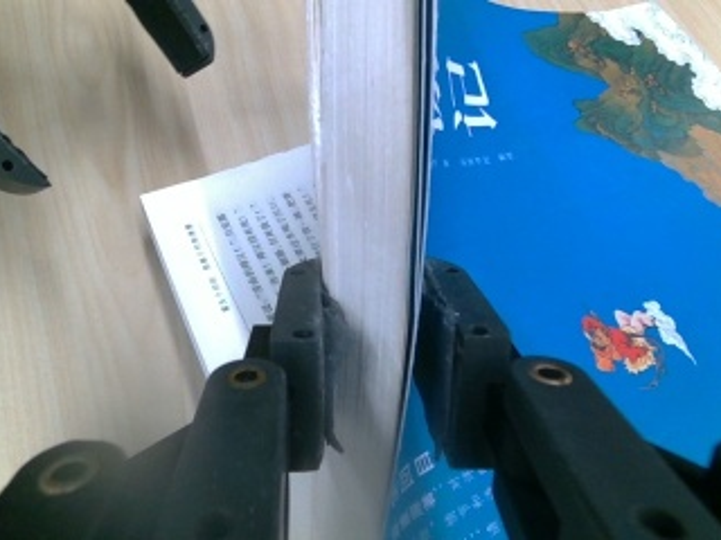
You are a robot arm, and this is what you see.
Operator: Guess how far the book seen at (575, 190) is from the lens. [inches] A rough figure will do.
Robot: 9 in
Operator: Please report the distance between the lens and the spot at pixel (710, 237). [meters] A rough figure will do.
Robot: 0.23 m
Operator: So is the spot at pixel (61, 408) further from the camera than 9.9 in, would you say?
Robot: no
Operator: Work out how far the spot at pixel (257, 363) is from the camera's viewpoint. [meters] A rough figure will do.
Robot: 0.07 m
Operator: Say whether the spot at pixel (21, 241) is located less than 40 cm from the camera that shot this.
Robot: yes
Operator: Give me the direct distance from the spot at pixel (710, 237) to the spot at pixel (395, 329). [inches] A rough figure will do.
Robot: 8 in
